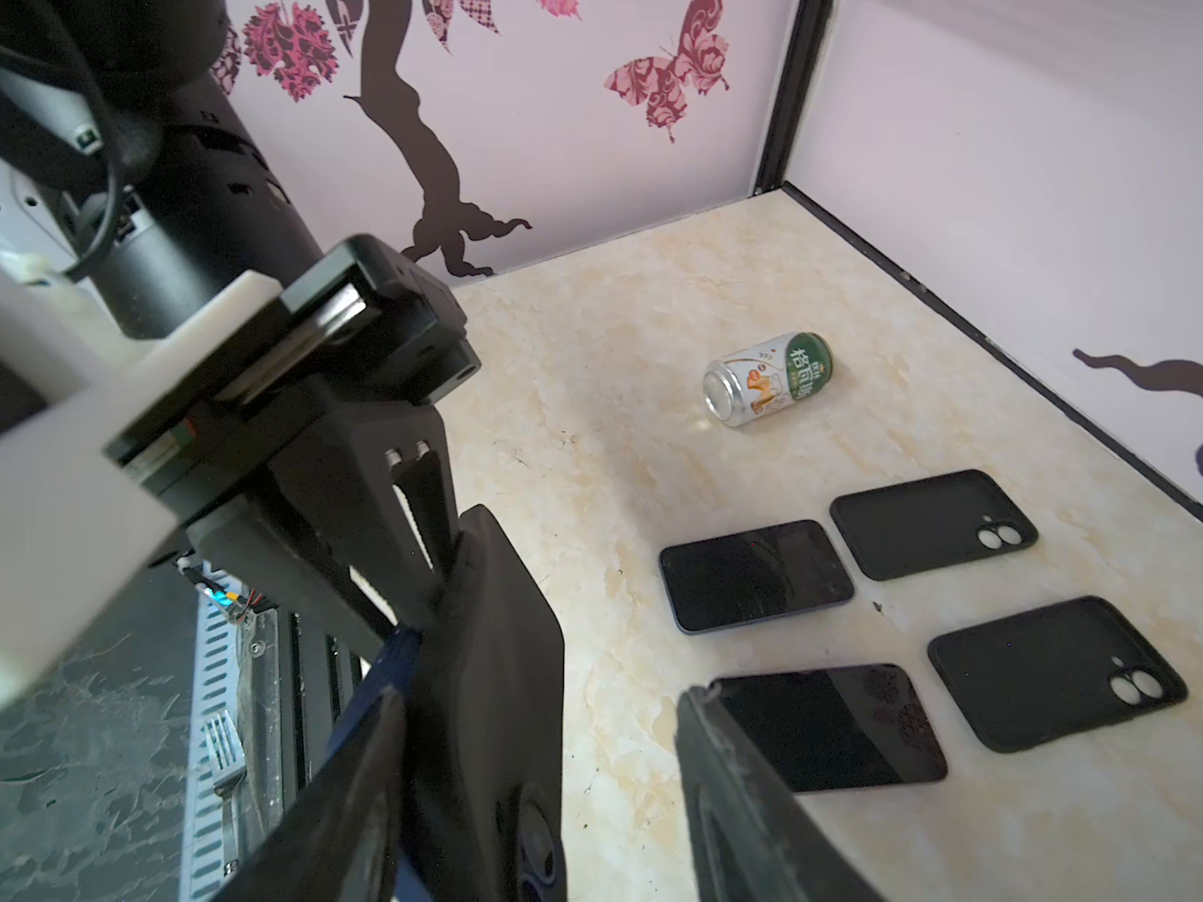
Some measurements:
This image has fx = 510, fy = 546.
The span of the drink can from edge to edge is 0.063 m.
